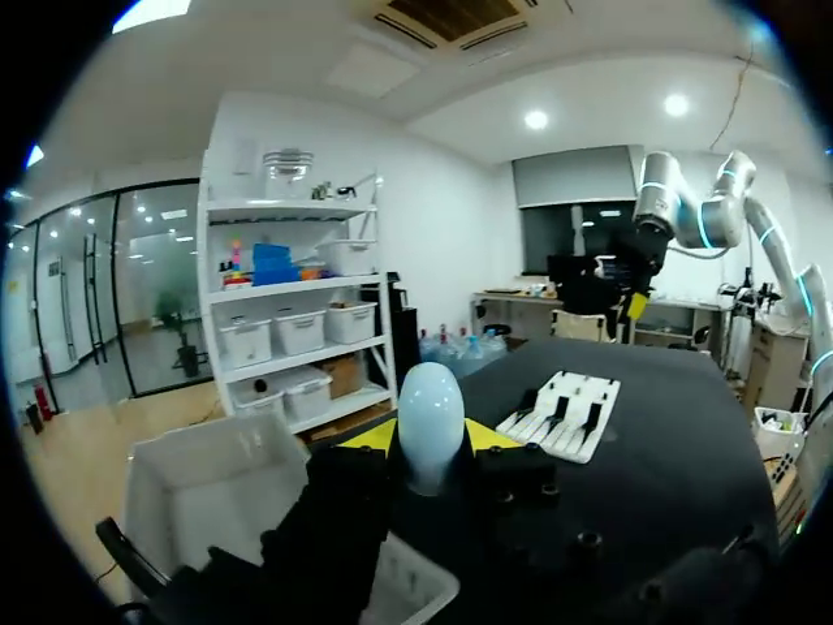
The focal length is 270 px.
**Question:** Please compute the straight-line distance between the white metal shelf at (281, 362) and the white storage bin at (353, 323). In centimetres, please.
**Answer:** Just about 49.7 centimetres.

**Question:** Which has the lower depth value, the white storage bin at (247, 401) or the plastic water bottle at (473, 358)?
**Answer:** Looks like the white storage bin.

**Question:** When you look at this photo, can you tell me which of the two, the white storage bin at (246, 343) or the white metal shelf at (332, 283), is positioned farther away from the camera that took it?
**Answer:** The white metal shelf is the more distant one.

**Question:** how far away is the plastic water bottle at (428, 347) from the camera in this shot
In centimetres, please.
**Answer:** It's roughly 223.2 centimetres from the lens.

